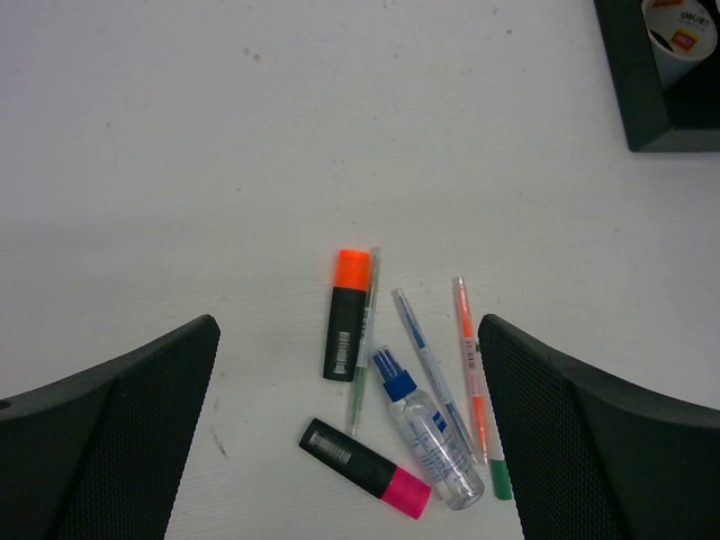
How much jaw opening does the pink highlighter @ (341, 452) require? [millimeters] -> Around 26 mm.
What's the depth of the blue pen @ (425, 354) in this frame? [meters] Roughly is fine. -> Around 0.35 m.
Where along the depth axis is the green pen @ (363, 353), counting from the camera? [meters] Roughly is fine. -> Around 0.35 m.
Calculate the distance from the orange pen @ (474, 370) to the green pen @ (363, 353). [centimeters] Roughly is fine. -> Around 9 cm.
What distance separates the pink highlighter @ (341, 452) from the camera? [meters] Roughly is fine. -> Around 0.32 m.
